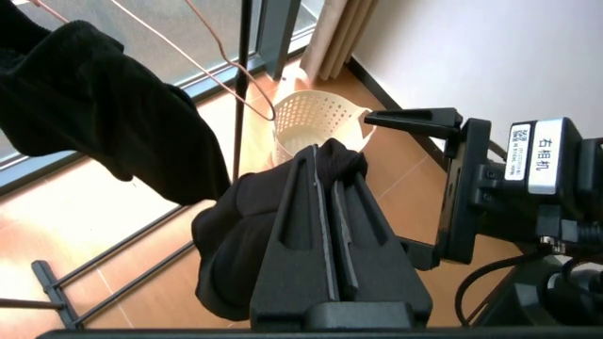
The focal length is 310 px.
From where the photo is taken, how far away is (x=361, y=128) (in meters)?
1.548

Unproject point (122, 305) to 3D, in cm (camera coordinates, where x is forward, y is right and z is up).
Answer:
(117.8, -68.8, -52.9)

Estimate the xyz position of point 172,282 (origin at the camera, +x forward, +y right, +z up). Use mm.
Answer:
(1252, -521, -466)

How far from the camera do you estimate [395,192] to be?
1.630 meters

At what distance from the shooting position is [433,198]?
5.469 ft

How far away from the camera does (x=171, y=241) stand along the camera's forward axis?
1320mm

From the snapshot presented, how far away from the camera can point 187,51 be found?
1332mm

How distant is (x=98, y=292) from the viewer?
1176mm

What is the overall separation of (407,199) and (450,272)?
41.1 centimetres

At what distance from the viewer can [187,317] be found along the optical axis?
120.2cm

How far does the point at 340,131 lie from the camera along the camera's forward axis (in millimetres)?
1579

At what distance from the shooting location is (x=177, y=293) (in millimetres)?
1238

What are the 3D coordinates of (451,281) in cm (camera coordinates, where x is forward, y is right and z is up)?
(145.2, 73.6, -53.3)
